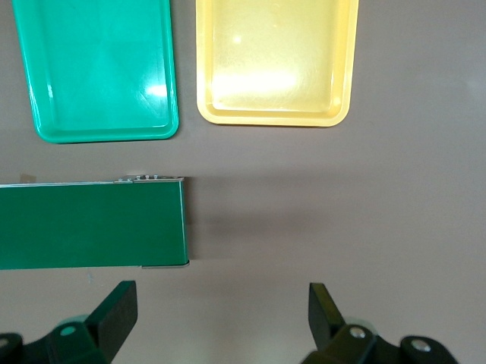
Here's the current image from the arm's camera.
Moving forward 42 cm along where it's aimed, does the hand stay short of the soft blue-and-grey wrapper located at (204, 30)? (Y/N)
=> Not found
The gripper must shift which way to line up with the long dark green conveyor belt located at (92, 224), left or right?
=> Left
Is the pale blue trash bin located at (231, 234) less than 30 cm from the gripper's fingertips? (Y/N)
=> No pale blue trash bin in view
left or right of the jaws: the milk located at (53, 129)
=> Not in frame
